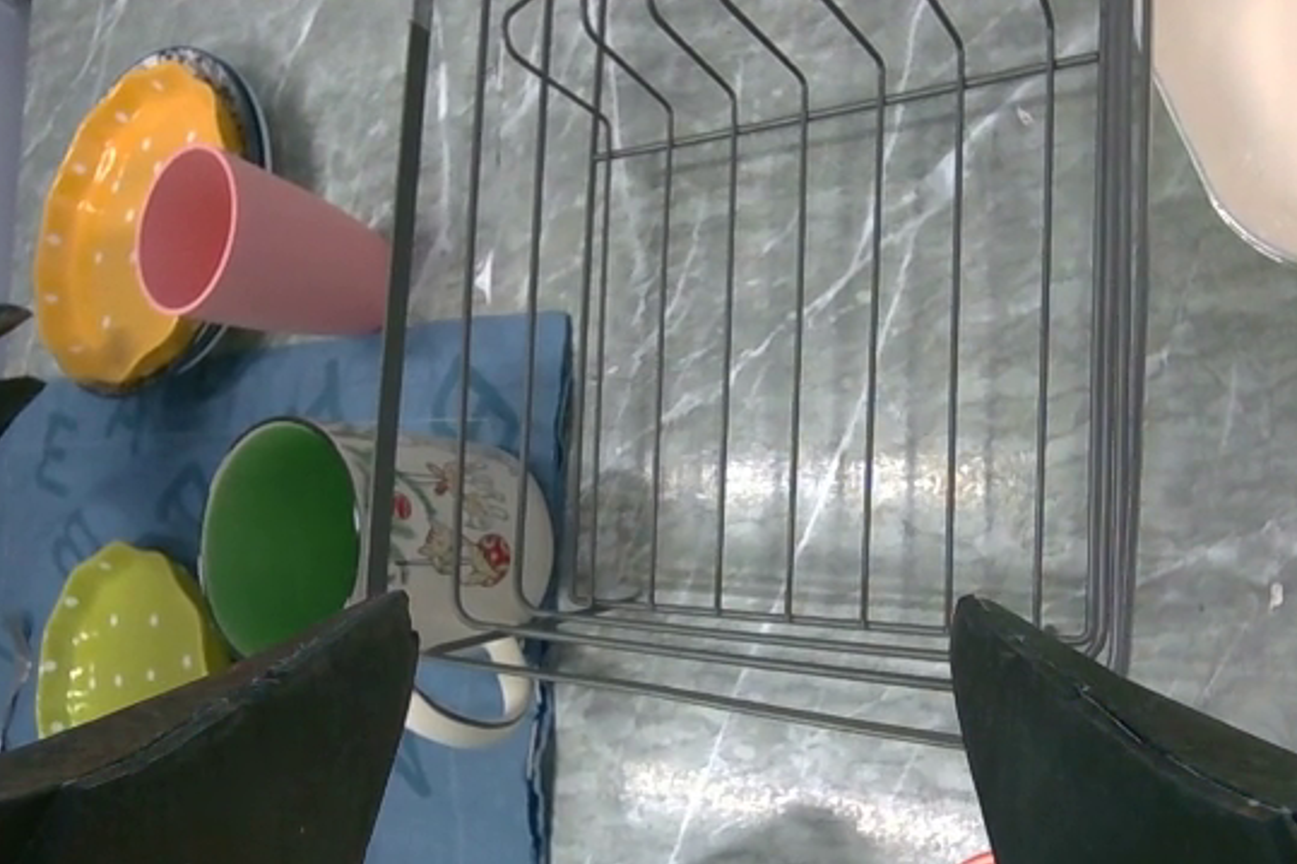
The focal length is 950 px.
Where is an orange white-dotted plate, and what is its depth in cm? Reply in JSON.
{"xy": [107, 338], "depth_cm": 57.2}
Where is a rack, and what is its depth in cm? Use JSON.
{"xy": [819, 172], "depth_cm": 38.1}
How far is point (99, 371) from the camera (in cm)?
56.3
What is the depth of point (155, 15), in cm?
64.1
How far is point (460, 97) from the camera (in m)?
0.487
